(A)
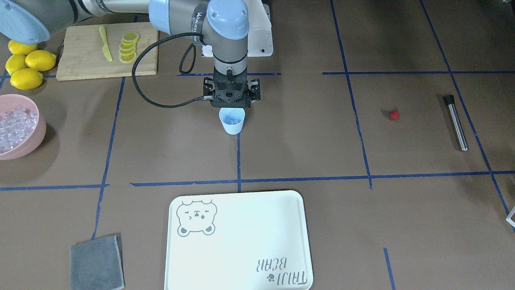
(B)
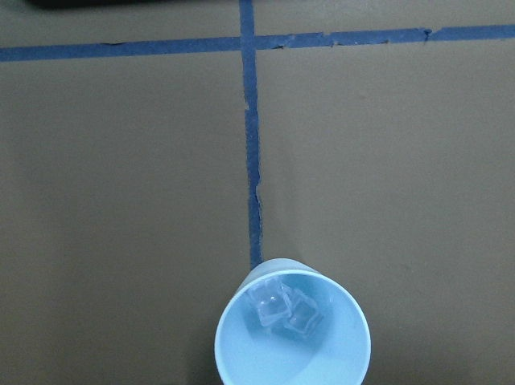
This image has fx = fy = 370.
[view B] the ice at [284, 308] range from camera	26 cm.
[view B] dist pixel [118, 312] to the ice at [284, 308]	12 cm.
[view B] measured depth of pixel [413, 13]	26 cm.
